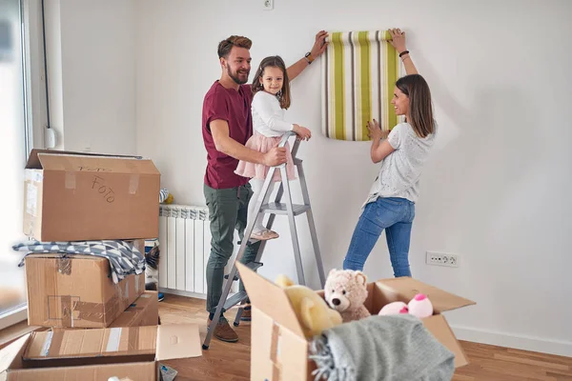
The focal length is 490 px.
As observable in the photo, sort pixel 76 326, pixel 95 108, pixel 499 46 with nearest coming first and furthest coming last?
pixel 76 326 → pixel 499 46 → pixel 95 108

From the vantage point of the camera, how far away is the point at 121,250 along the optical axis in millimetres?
2053

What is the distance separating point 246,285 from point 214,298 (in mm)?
1418

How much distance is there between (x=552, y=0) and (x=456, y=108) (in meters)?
0.69

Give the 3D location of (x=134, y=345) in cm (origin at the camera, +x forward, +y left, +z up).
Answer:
(190, 59, -60)

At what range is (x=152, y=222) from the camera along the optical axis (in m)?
2.12

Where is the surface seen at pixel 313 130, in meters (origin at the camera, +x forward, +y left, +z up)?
(2.96, -0.17, 0.36)

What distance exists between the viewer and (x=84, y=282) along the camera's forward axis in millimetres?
1960

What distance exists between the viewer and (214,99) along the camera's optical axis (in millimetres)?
2516

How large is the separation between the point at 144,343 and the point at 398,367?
1118 mm

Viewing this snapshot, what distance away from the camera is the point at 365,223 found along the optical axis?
249 centimetres

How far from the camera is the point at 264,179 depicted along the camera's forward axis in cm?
261

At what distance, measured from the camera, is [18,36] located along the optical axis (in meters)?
2.69

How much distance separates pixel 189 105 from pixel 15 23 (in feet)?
3.55

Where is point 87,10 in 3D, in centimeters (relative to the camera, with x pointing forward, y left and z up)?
(295, 121, 110)

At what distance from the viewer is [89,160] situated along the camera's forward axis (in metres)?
2.05

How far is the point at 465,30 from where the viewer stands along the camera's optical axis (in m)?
2.60

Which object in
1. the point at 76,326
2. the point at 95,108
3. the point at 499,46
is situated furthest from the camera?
the point at 95,108

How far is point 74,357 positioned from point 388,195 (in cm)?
156

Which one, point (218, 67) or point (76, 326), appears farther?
point (218, 67)

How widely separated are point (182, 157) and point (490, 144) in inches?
76.3

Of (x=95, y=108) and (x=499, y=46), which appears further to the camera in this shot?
(x=95, y=108)
